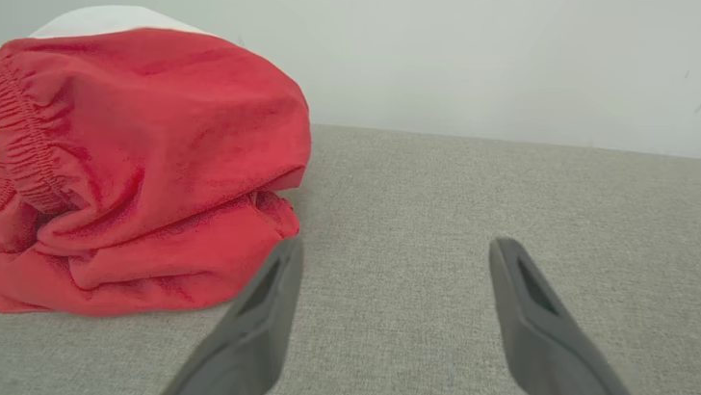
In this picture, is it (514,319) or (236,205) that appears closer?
(514,319)

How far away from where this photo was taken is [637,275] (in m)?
0.258

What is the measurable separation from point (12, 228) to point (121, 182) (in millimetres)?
70

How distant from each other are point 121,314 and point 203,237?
6.0 centimetres

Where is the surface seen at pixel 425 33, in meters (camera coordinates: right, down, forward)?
(0.085, -0.186, 0.535)

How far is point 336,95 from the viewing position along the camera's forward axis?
1.953ft

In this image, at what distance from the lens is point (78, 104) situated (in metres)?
0.224

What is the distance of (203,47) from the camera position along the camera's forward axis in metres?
0.248

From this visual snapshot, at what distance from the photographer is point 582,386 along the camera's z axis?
0.066 m

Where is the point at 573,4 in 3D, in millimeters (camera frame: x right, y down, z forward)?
(238, -207, 489)

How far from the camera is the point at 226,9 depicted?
1.847 ft

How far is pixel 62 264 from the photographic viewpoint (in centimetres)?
25.3

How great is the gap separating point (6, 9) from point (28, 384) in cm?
57.1

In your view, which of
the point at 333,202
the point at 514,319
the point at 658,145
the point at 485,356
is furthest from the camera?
the point at 658,145

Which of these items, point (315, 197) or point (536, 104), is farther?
point (536, 104)

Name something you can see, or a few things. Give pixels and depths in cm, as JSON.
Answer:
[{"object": "garment", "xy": [132, 170], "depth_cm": 23.2}]

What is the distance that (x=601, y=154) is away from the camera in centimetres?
39.8

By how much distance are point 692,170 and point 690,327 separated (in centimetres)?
20.5
